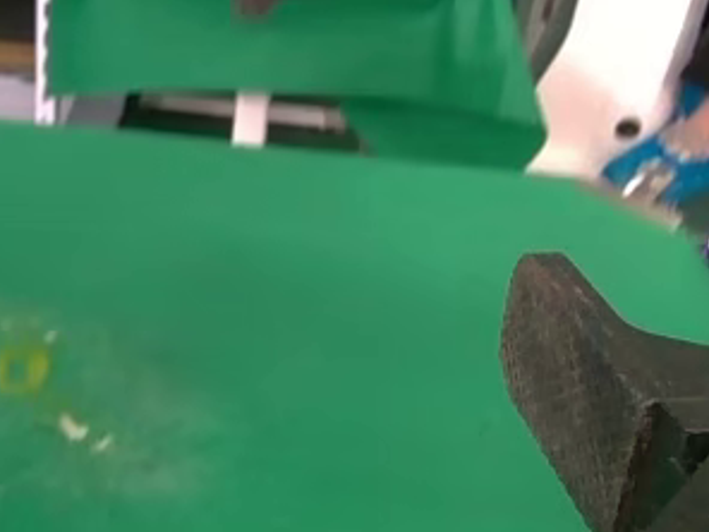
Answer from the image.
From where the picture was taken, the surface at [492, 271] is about 74.8 centimeters away.
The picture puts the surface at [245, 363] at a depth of 61.8 centimeters.
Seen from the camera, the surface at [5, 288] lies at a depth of 62.5 centimeters.
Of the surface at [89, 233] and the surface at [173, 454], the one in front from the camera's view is the surface at [173, 454].
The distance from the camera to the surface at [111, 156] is 77.9 centimeters.
